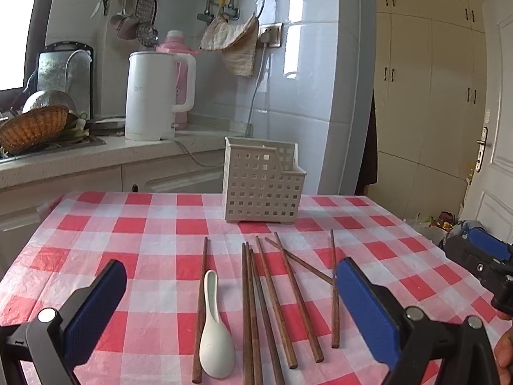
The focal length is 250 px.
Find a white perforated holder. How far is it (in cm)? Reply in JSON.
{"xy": [261, 185], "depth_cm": 45.1}
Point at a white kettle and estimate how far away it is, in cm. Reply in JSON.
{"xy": [151, 97], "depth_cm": 61.9}
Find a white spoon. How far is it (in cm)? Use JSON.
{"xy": [216, 339], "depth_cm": 20.8}
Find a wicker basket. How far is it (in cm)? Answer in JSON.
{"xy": [32, 128], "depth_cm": 43.0}
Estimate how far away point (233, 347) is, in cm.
21.0
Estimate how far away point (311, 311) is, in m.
0.272
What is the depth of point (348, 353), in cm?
20.8
